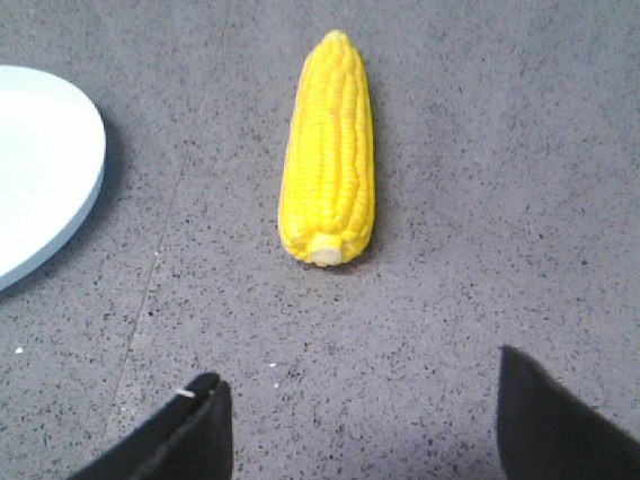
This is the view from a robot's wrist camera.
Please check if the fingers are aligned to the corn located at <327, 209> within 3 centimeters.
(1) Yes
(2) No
(1) Yes
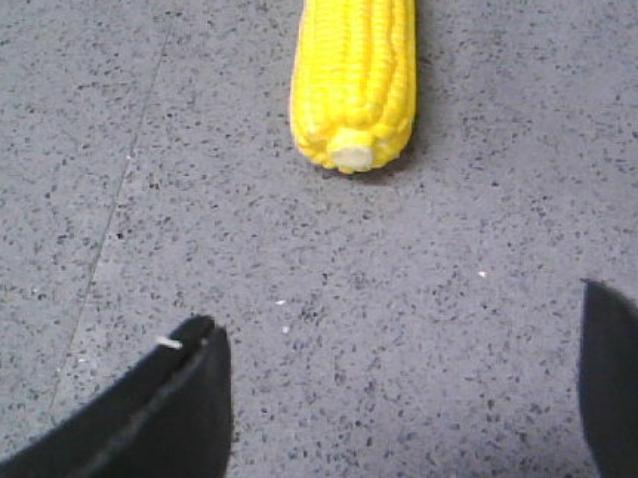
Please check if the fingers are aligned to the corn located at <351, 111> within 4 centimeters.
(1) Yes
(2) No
(1) Yes
